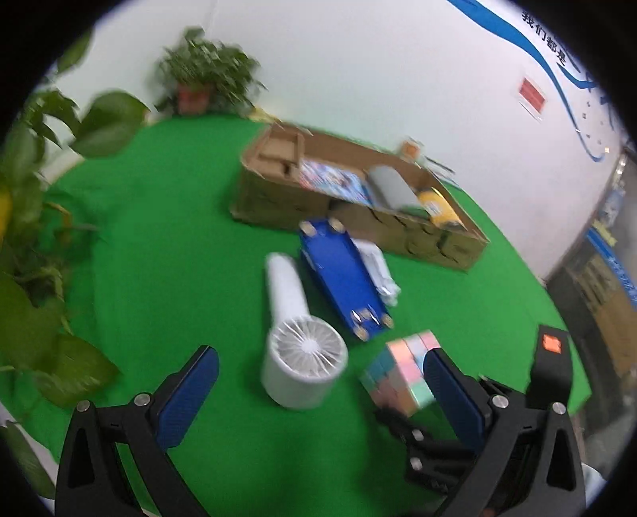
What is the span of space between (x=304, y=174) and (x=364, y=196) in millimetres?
103

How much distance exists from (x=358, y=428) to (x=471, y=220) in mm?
425

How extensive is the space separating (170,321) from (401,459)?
0.232 metres

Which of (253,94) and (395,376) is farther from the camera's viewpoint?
(253,94)

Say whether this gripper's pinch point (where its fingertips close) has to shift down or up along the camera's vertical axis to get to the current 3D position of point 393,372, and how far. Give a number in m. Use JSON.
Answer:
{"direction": "down", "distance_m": 0.037}

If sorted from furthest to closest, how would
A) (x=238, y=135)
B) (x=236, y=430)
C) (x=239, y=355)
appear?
(x=238, y=135) → (x=239, y=355) → (x=236, y=430)

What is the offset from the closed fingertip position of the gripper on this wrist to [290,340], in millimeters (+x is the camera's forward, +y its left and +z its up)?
(31, 19, -9)

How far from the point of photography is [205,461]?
0.392ft

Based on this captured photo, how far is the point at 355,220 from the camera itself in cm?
30.4

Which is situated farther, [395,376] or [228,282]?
[228,282]

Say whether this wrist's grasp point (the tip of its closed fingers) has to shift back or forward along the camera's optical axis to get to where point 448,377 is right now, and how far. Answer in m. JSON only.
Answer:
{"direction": "back", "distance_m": 0.050}

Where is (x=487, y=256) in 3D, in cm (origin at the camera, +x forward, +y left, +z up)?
(49.3, -40.9, 4.4)

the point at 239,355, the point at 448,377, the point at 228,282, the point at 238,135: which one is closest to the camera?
the point at 448,377

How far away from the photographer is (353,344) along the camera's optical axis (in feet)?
0.747

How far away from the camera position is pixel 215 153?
0.450 meters

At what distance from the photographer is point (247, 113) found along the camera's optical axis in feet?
2.517

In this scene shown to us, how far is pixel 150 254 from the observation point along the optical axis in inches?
8.86

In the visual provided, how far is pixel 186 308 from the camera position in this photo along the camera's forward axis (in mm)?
199

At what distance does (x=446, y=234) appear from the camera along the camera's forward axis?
324 millimetres

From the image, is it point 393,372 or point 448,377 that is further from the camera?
point 393,372

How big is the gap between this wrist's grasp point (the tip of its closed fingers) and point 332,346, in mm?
38

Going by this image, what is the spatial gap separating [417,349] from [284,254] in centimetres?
18.1

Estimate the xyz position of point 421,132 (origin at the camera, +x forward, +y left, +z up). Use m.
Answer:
(0.898, -0.464, 0.641)

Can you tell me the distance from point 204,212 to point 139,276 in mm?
132

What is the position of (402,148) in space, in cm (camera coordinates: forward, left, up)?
(93.0, -36.9, 55.4)

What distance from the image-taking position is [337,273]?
0.240 meters

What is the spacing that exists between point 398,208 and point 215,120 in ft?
2.399
